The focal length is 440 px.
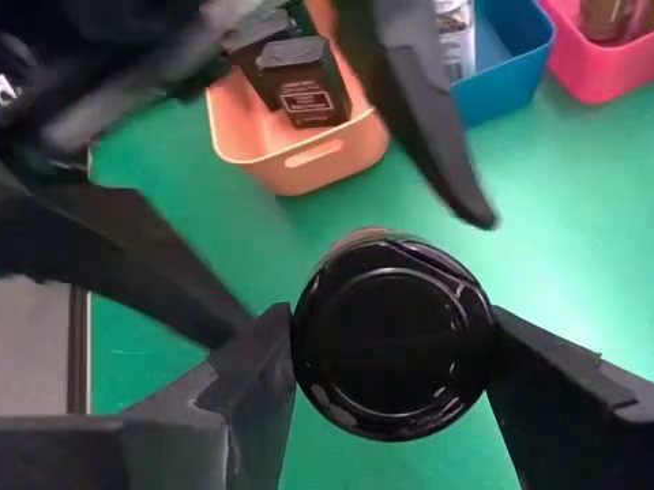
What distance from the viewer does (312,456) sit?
12.35 inches

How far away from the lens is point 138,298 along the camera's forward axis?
0.343 feet

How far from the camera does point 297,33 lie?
398mm

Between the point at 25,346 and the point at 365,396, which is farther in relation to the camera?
the point at 25,346

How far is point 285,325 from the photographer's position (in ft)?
0.297

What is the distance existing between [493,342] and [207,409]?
6.1 centimetres

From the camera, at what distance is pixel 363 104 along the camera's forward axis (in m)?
0.424

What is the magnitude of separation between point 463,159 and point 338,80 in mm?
303

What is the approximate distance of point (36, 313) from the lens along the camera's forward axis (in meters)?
1.595

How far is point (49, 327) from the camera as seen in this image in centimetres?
154.9

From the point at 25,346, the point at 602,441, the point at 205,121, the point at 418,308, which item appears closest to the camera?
the point at 602,441

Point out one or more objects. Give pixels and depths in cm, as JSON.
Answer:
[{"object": "blue tray", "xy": [497, 48], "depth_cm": 40.2}]

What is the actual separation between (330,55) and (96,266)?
1.057 ft

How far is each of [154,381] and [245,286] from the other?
0.111m

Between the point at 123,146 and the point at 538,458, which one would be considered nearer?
the point at 538,458

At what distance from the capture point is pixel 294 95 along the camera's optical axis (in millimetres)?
395

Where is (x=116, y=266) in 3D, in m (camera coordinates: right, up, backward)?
(-0.047, -0.005, -0.101)

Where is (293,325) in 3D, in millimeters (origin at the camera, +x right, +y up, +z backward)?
(-7, -18, -98)
